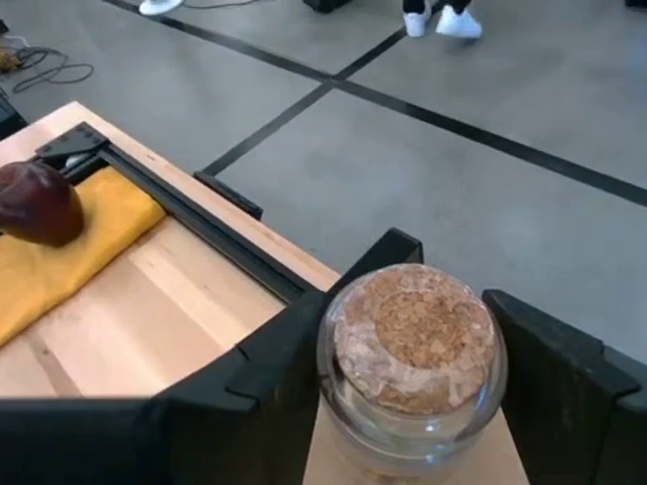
Q: Tell me how far the end effector's fingertips are from the cork-lidded jar at [410, 353]. Roughly is fine.
A: 3 cm
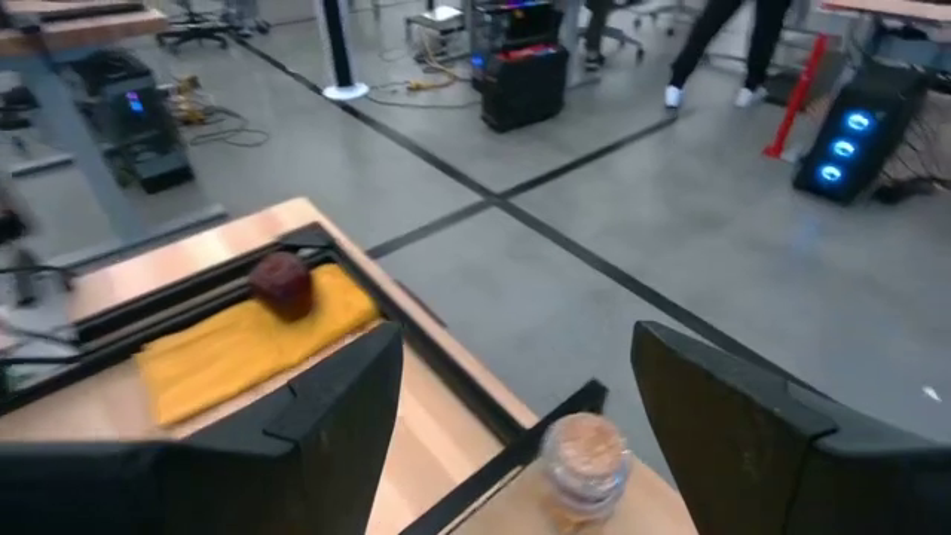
Q: Tell me how far the end effector's fingertips are from the jar at [586, 461]. Roughly is fine.
A: 13 cm
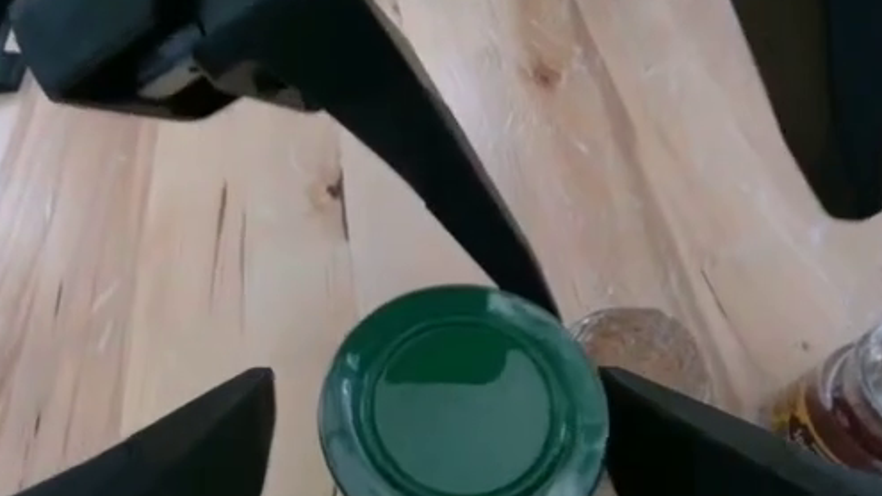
Q: Tell me how far the end effector's fingertips are from the green-lidded oregano jar at [462, 427]. Roughly is fine.
A: 2 cm
